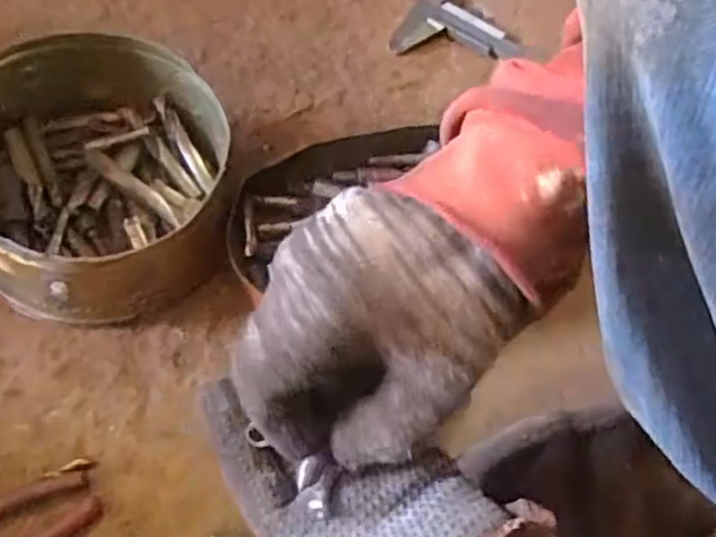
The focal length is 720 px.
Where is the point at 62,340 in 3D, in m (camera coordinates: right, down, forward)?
(-0.199, 0.048, 0.466)

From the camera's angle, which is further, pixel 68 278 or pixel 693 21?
pixel 68 278

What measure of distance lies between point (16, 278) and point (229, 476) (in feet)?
0.681

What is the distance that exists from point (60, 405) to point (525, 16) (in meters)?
0.546

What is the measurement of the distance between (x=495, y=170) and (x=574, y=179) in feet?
0.100

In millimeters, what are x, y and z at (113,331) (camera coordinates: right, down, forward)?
(-166, 42, 475)

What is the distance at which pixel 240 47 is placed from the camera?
0.641 metres

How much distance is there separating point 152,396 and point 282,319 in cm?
21.6

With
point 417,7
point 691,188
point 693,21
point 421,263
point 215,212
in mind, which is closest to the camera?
point 693,21

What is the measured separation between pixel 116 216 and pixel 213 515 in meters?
0.222

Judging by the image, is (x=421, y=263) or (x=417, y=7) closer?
(x=421, y=263)

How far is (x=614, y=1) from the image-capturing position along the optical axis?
0.172 m

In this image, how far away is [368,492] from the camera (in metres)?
0.310

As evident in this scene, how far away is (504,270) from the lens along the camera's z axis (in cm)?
28.6

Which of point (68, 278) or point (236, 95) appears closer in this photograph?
point (68, 278)

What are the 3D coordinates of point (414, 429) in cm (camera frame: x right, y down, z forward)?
(2.3, 6.5, 28.7)

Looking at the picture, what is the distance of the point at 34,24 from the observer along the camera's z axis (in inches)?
24.52

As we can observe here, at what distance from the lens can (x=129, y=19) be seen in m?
0.619

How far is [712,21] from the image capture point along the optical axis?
6.33 inches

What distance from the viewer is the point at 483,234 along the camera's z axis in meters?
0.286

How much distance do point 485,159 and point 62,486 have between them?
1.024ft

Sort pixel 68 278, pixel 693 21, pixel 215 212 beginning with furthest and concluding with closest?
pixel 215 212 → pixel 68 278 → pixel 693 21

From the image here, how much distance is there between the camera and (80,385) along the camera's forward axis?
455 mm
